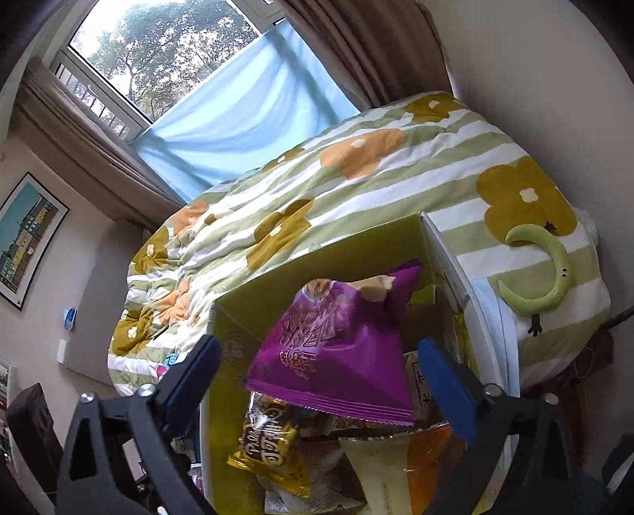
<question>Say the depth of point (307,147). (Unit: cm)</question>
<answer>96.5</answer>
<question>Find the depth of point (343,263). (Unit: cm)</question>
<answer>22.6</answer>
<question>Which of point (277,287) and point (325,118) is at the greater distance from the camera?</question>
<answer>point (325,118)</answer>
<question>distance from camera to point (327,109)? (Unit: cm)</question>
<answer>110.1</answer>
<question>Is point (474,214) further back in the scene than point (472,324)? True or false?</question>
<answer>True</answer>
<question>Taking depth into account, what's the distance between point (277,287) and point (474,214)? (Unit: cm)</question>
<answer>46.6</answer>
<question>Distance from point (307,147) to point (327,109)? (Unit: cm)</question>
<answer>37.3</answer>
